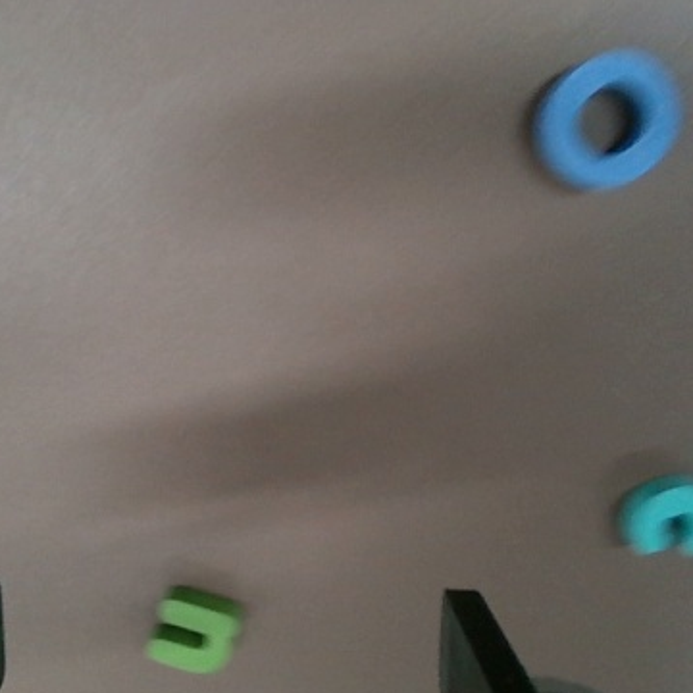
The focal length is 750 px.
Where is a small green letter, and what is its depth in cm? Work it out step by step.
Position in the image: (197, 626)
Opposite edges: (181, 670), (208, 592)
Size in the image = √((208 − 181)² + (670 − 592)²) = 83 px
Actual size ≈ 2.7 cm
Distance = focal length × actual size ÷ size in the image = 750 × 2.7 ÷ 83 = 24.4 cm
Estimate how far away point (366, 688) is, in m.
0.245
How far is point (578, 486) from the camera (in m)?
0.225
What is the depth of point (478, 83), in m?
0.197
